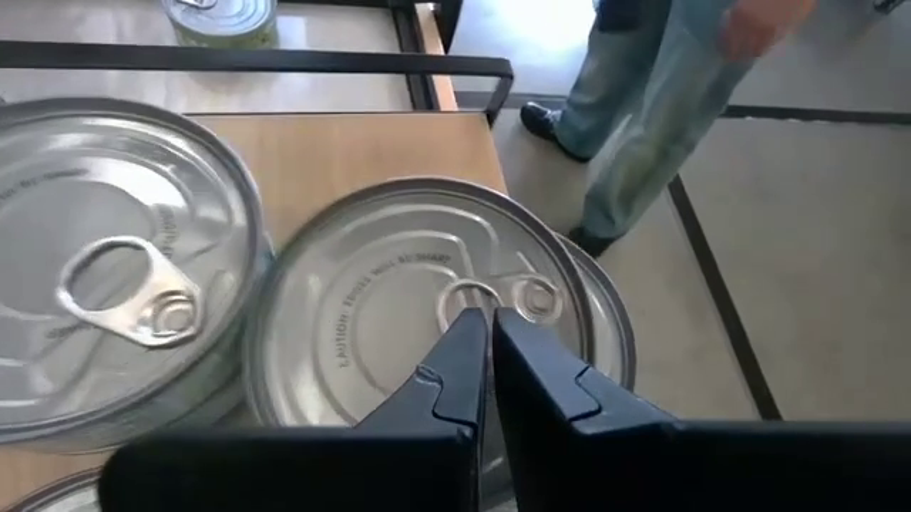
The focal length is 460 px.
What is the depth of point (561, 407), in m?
0.064
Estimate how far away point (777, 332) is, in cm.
141.2
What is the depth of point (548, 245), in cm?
12.6
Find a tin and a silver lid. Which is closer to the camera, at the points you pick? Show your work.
Tin: at (217, 23), depth ≈ 36.4 cm
Silver lid: at (424, 248), depth ≈ 12.4 cm
Compare the depths: 12.4 < 36.4
Closer: silver lid
